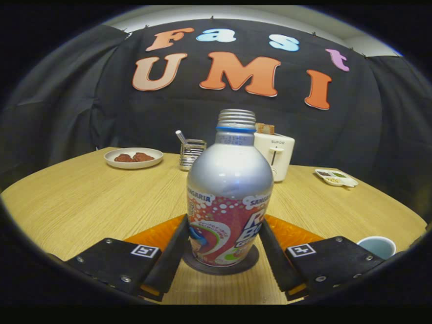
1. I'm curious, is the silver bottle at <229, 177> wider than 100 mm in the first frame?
No
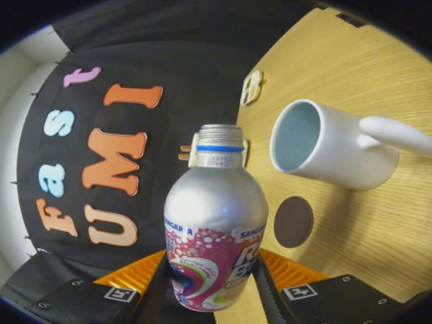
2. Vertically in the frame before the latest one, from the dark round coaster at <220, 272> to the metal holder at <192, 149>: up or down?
up
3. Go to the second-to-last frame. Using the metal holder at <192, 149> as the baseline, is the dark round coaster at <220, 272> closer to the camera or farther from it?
closer
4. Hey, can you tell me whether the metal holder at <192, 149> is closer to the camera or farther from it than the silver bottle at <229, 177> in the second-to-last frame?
farther
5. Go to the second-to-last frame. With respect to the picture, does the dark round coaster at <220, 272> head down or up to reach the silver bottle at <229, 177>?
up
